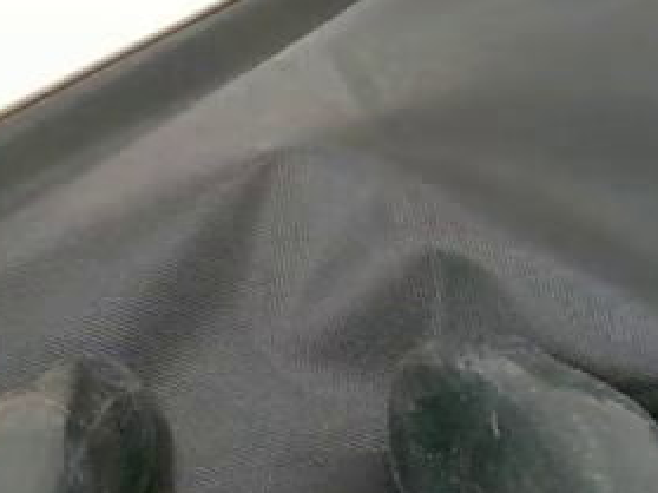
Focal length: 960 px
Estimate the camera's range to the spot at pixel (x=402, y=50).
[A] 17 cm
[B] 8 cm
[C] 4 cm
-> A
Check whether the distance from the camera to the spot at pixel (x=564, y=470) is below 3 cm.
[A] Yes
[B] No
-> B
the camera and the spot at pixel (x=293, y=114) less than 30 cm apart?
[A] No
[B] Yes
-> B
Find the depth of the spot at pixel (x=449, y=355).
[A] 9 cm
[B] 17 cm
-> A
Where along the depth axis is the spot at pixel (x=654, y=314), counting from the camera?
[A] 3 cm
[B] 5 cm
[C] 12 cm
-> C
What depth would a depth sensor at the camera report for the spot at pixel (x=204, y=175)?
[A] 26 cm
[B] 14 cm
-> B
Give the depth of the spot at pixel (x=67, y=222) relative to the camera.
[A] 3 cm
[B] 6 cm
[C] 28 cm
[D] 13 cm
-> D
